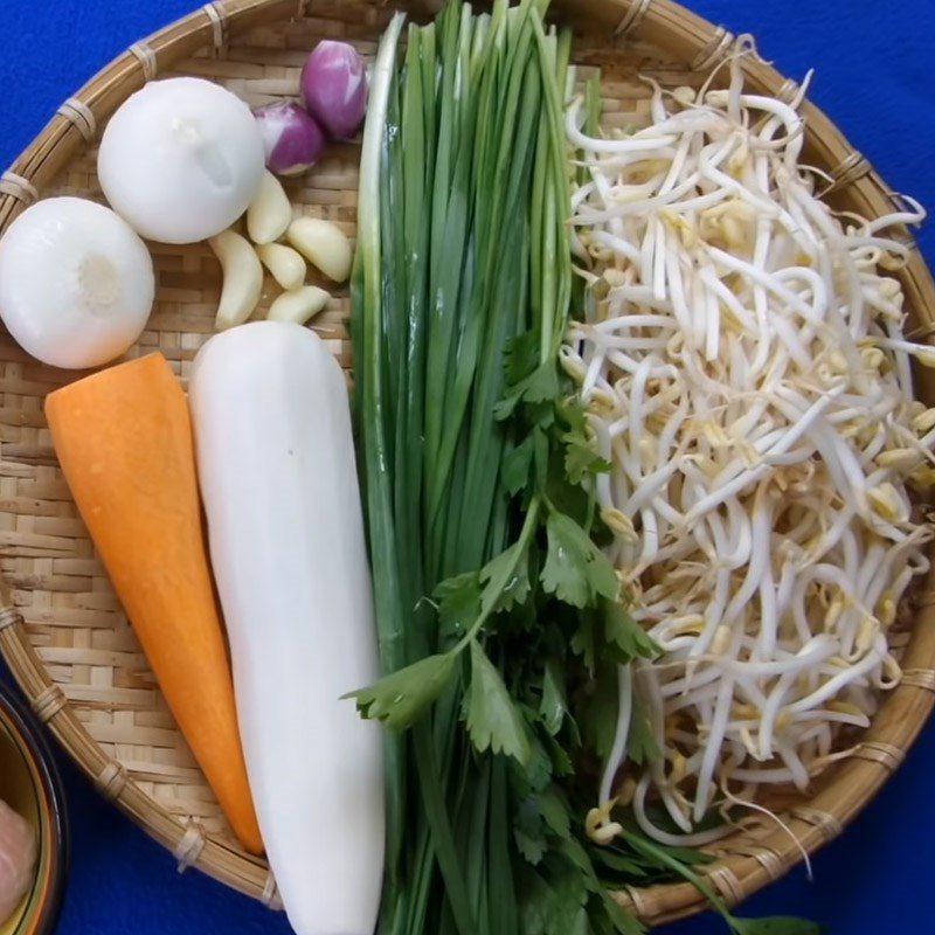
Measure longest side of the peeled garlic seen at (236, 278). [millimeters] -> 36 mm
Estimate depth: the orange carrot seen at (158, 551). [millimeters] -> 648 mm
Is the peeled white onion seen at (181, 160) small enough across to fit a 40 mm opening? Reply YES or NO. -> NO
how long the orange carrot seen at (158, 551) in real life
[millimeters] -> 186 mm
Work out how far the peeled white onion seen at (181, 160) is from the camera's viewpoint. [millimeters] -> 649 mm
Set the gripper width for the peeled garlic seen at (236, 278): how wide is it? [millimeters] -> 15 mm
